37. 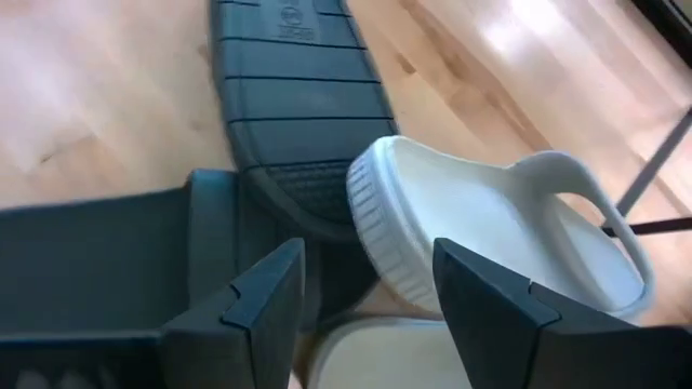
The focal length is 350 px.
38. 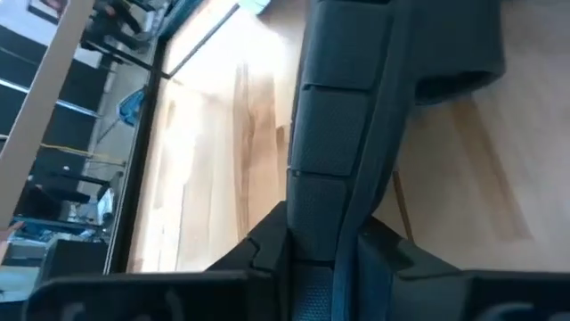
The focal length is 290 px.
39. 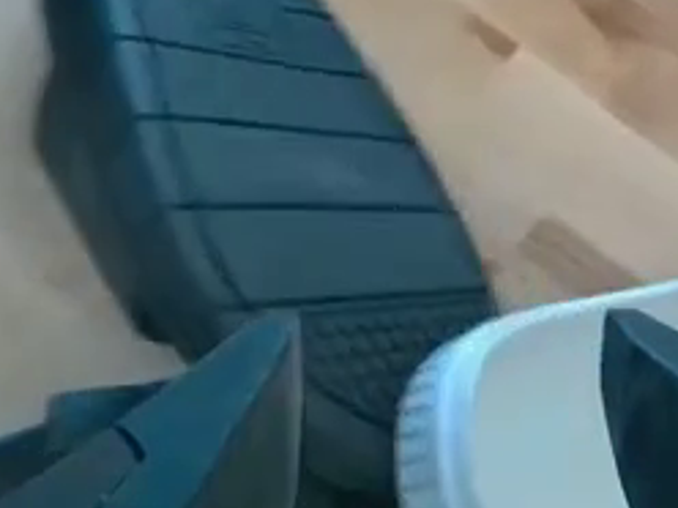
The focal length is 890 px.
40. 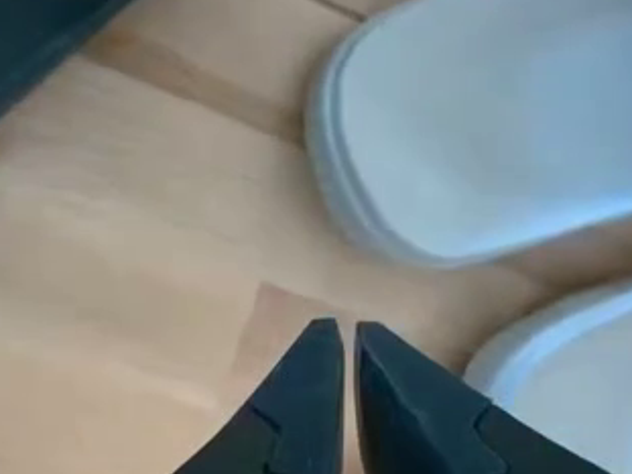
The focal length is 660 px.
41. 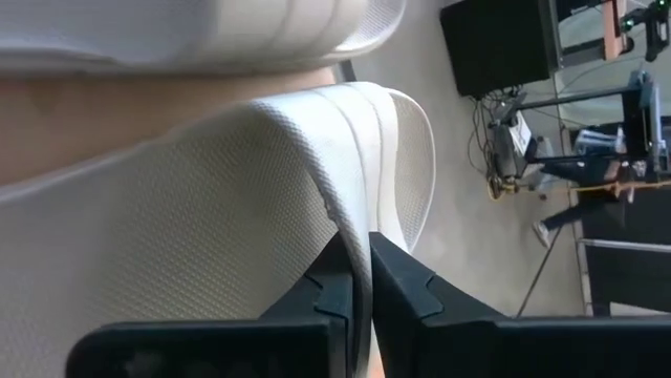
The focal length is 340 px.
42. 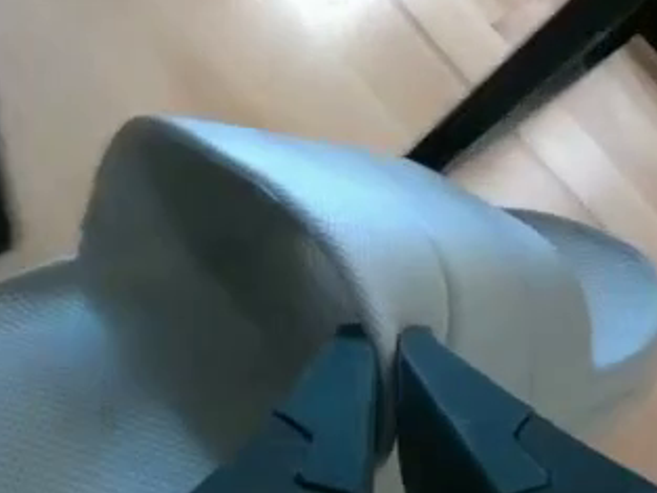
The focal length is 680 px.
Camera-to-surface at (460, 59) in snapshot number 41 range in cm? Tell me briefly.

227.6 cm.

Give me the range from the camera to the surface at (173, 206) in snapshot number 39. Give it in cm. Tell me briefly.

Depth: 20.2 cm.

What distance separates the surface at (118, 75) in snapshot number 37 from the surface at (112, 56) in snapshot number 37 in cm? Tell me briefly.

Somewhere around 1.4 cm.

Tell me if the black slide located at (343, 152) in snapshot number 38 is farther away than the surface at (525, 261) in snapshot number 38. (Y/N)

N

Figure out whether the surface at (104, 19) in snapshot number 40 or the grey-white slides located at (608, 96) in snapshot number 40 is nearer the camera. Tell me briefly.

I'd say the surface at (104, 19) in snapshot number 40.

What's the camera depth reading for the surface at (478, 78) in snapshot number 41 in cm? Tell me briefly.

Roughly 225.7 cm from the viewpoint.

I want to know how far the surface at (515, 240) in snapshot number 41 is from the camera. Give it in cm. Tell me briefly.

Approximately 302.1 cm.

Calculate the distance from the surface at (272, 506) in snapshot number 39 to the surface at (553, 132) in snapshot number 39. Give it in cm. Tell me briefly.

They're about 24.6 cm apart.

